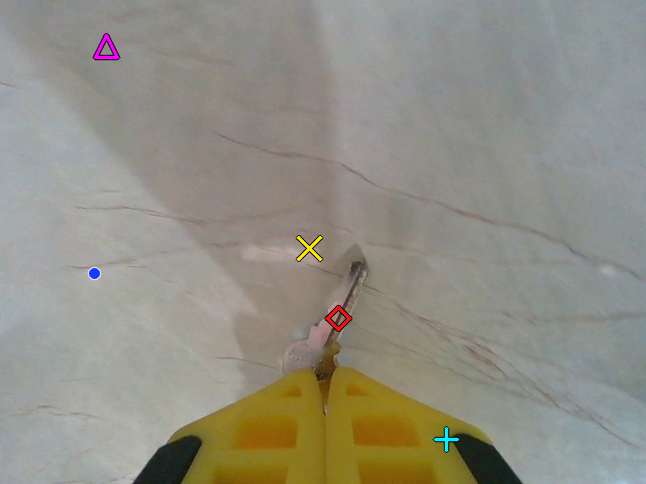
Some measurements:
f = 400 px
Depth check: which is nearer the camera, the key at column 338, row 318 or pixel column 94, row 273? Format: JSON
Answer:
{"result": "key at column 338, row 318"}
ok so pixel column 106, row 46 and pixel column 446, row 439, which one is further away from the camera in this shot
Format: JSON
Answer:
{"result": "pixel column 106, row 46"}
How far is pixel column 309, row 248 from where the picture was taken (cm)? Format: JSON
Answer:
{"result_cm": 8.8}
